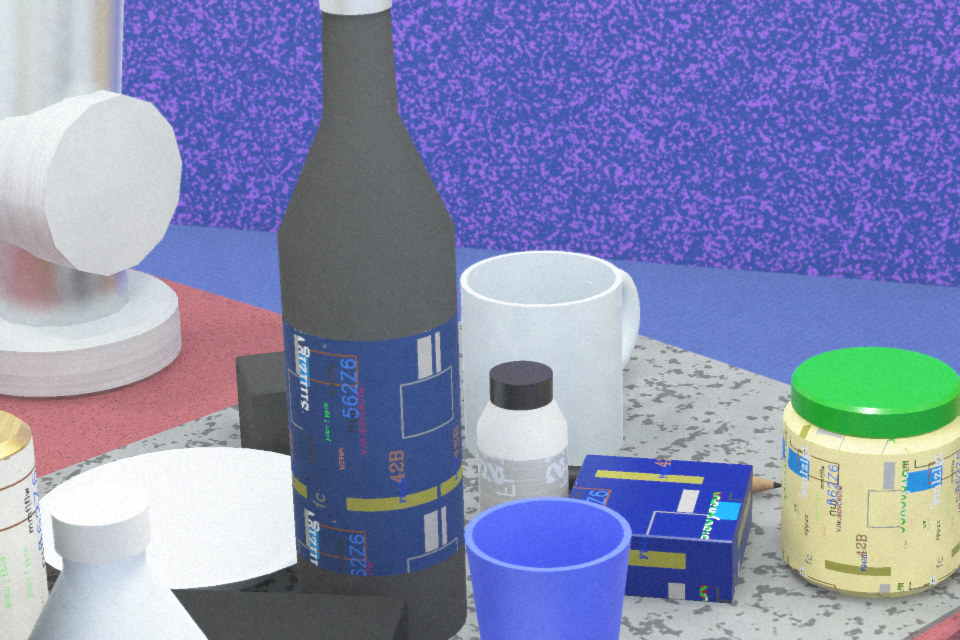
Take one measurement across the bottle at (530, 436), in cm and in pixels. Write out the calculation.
Physical size: about 4.2 cm
Edge pixels: (477, 438), (567, 435)
Apparent size = sqrt((567 - 477)^2 + (438 - 435)^2) = 90 px
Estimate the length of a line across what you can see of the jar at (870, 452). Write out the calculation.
Physical size: about 11.8 cm
Edge pixels: (870, 347), (870, 597)
Apparent size = 597 - 347 = 250 px
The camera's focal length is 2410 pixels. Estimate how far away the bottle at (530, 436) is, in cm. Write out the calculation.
Distance from the camera = focal length * physical size / apparent size = 2410 * 4.2 / 90 = 112.5 cm
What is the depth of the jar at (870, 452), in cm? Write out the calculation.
Distance from the camera = focal length * physical size / apparent size = 2410 * 11.8 / 250 = 113.8 cm
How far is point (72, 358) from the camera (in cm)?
134.3
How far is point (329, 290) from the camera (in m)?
1.005
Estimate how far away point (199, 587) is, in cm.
108.7
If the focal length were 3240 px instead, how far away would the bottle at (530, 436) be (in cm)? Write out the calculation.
Distance from the camera = focal length * physical size / apparent size = 3240 * 4.2 / 90 = 151.2 cm
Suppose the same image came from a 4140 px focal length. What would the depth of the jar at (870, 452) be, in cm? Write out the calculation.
Distance from the camera = focal length * physical size / apparent size = 4140 * 11.8 / 250 = 195.4 cm
